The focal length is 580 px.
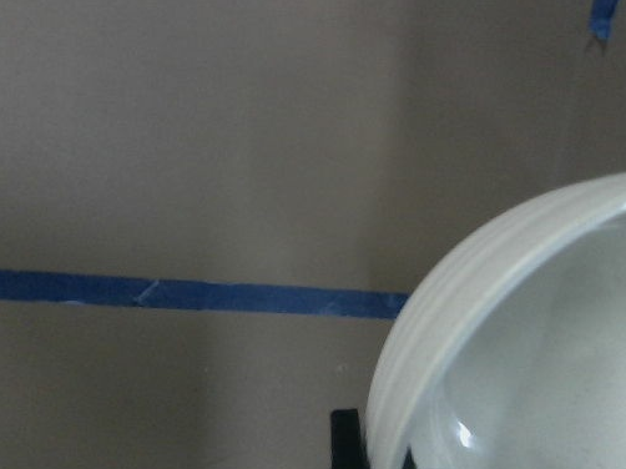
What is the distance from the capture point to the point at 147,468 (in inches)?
7.98

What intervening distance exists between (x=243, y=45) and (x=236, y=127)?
0.024 meters

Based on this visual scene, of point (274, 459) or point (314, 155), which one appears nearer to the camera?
point (314, 155)

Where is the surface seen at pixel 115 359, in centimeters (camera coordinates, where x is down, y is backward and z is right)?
(4.1, -19.1, -6.5)

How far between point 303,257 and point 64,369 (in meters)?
0.086

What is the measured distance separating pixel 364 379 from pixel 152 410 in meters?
0.074

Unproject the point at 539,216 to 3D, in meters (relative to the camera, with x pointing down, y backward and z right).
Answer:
(-0.004, -0.141, 0.055)

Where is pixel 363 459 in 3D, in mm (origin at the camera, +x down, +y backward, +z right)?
(52, -132, 12)

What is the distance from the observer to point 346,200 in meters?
0.189

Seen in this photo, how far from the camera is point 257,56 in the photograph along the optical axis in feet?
0.571

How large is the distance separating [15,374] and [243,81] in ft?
0.391

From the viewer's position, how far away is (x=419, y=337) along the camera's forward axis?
13.6cm

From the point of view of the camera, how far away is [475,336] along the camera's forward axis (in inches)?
7.61

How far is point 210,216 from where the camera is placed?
0.604 feet

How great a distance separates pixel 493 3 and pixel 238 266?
116mm

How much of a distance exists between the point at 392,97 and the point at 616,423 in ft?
0.437

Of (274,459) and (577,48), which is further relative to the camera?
(274,459)

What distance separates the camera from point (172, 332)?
0.192 meters

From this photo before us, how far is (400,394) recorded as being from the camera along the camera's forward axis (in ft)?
0.429

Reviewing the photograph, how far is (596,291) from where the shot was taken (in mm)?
190
